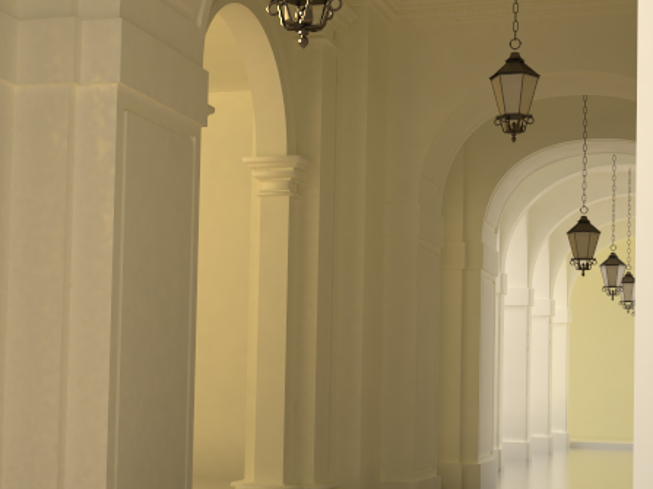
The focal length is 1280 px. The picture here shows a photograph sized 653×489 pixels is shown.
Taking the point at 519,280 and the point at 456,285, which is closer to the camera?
the point at 456,285

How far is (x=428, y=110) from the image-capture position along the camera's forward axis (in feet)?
54.5

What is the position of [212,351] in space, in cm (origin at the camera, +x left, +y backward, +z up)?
(197, -2199, -185)

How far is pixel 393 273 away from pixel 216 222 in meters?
6.39

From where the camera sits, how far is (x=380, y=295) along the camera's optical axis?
16.4 m

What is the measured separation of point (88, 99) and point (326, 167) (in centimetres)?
704

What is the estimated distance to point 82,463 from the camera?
26.9 ft

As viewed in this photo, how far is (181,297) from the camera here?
9.35 metres

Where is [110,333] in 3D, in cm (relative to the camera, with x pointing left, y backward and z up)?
(140, -825, -58)

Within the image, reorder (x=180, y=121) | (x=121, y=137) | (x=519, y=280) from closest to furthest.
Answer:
(x=121, y=137) < (x=180, y=121) < (x=519, y=280)

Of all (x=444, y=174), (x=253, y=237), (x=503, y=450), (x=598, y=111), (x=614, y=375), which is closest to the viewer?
(x=253, y=237)

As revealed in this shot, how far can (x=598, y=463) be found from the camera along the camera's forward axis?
2870 cm

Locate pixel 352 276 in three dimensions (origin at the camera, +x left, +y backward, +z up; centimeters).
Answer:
(-32, -1564, -40)

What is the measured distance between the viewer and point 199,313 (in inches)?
872

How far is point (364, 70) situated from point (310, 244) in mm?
2393

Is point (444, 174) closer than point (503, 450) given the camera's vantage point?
Yes

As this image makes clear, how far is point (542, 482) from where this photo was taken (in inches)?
882

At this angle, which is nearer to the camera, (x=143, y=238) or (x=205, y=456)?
(x=143, y=238)

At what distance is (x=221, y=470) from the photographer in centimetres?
2169

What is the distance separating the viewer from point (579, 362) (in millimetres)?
41915

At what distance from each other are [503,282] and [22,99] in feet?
60.1

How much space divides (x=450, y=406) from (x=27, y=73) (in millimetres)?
13241

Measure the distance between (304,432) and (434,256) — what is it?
3764mm
